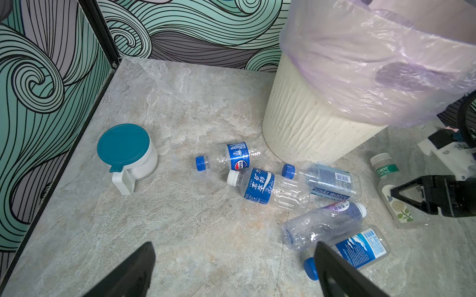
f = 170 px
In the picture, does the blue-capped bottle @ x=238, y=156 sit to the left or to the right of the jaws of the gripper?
right
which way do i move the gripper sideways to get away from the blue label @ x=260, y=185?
left
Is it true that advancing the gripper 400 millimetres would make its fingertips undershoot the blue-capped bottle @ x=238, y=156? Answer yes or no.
No.
